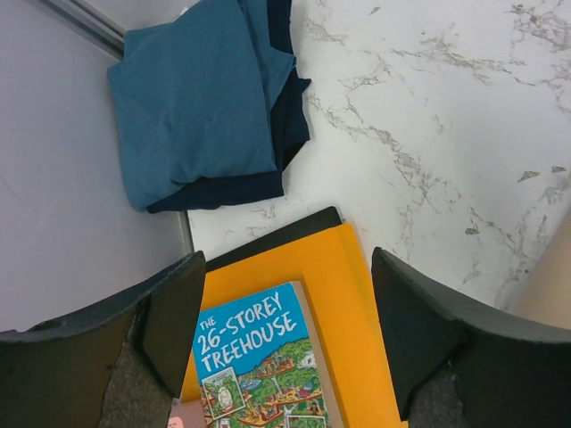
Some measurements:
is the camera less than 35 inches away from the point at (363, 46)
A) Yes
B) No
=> A
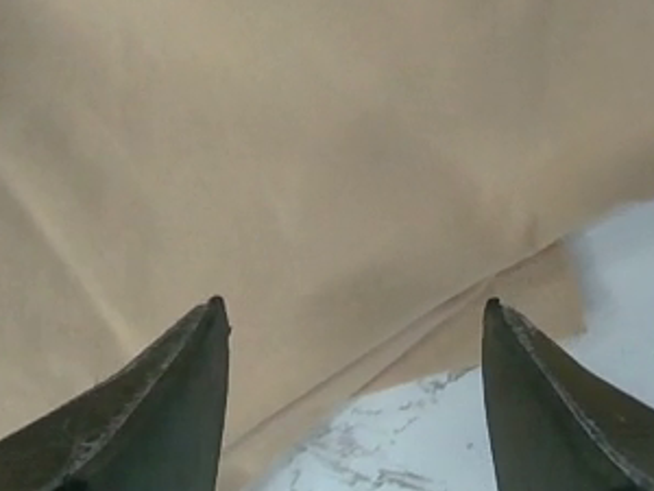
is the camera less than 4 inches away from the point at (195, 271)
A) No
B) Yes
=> A
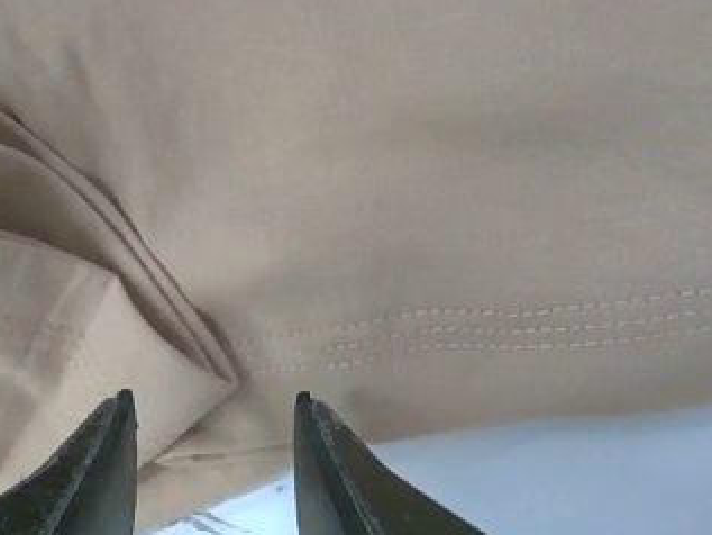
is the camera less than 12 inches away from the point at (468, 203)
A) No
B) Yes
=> B
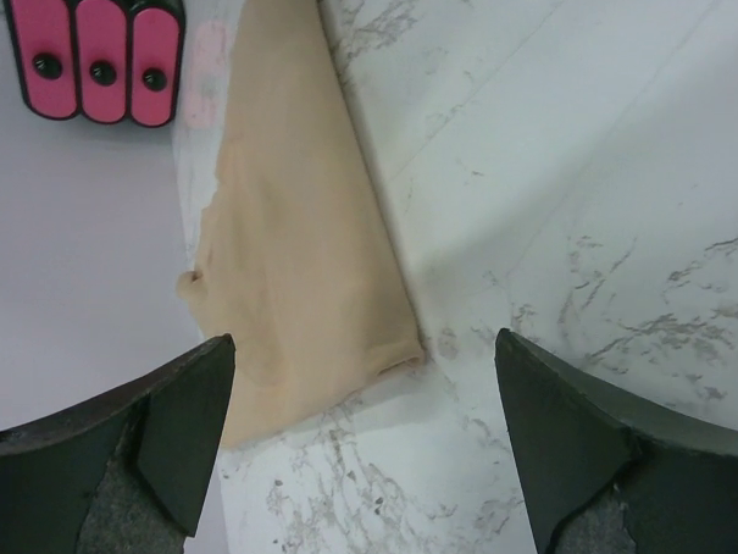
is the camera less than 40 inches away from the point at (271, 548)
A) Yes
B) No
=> A
